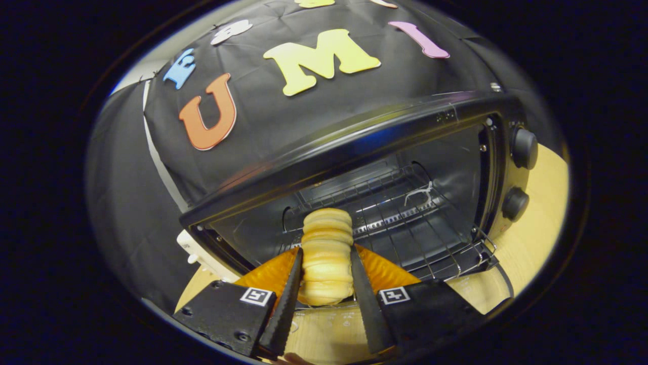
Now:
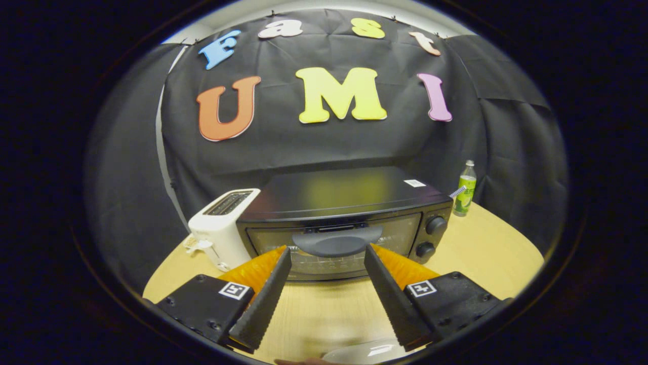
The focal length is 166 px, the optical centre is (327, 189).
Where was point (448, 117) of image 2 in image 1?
[445, 54]
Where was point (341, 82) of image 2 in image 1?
[314, 47]
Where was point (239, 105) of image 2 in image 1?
[219, 105]
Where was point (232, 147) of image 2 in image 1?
[227, 148]
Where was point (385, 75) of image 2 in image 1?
[357, 30]
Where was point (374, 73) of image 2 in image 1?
[345, 30]
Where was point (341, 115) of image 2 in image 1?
[329, 75]
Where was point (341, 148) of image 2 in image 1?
[345, 108]
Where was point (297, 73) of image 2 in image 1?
[265, 55]
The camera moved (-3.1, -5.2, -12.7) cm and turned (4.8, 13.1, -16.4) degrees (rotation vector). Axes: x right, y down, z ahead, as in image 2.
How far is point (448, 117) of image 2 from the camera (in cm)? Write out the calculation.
Match in image 1: (445, 54)
Lens distortion: too large to triangulate
Depth by eye: about 55.8 cm
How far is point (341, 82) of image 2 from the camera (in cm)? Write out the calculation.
Match in image 1: (314, 47)
Lens distortion: too large to triangulate
Depth by eye: about 53.6 cm
